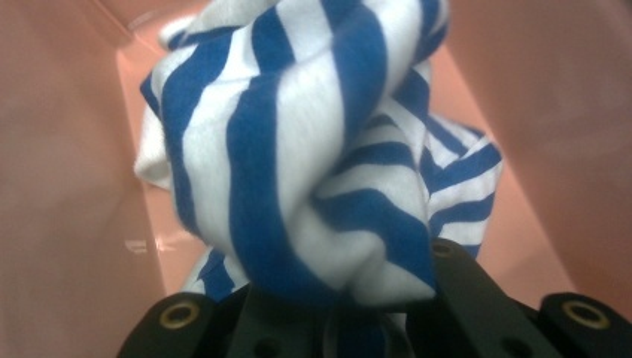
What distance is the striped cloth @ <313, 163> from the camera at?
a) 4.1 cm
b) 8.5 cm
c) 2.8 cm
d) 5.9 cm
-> d
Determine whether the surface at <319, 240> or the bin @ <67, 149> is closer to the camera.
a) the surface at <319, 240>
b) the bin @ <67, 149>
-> a
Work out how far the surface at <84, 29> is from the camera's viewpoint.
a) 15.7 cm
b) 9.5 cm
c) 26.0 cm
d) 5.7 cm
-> a
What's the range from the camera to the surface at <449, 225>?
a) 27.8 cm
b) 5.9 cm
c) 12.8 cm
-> c
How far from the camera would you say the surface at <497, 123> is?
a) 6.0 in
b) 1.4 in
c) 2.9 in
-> a
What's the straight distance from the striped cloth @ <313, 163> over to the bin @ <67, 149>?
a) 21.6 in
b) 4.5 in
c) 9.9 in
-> b
